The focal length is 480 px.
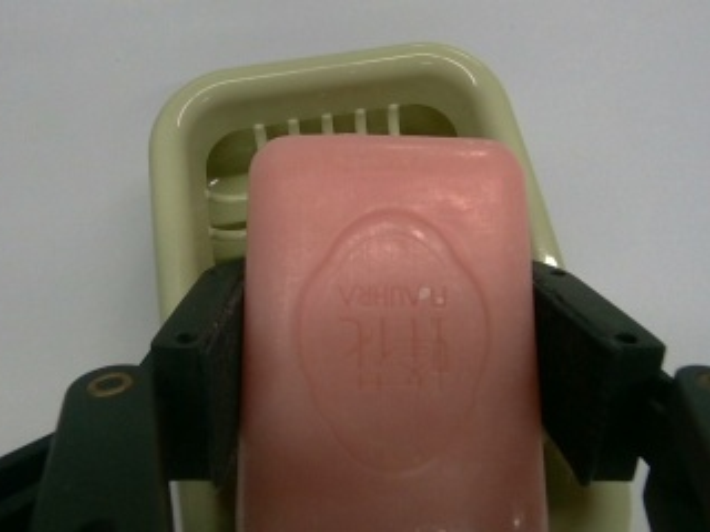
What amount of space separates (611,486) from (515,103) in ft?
0.37

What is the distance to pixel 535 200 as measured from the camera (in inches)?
4.21

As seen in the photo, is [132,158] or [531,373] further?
[132,158]

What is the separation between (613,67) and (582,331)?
0.12 metres

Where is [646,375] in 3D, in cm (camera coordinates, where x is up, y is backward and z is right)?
(-1.6, -7.0, 4.1)

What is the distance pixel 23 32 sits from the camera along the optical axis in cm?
14.9

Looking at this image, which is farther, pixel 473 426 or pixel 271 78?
pixel 271 78

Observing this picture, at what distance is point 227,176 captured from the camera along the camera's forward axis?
0.13 meters

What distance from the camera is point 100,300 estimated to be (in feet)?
0.42

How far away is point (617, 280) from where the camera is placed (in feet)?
0.46

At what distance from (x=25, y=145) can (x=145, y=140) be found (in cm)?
3.6

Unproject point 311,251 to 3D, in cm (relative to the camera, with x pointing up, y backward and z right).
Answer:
(0.2, -7.9, -0.7)

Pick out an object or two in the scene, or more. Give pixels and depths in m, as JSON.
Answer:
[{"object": "pink soap", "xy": [393, 342], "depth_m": 0.077}]

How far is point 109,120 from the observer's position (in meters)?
0.14

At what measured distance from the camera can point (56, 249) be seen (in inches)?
5.17

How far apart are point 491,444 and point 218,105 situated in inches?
3.66

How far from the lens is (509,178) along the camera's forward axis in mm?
85

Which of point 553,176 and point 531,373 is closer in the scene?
point 531,373
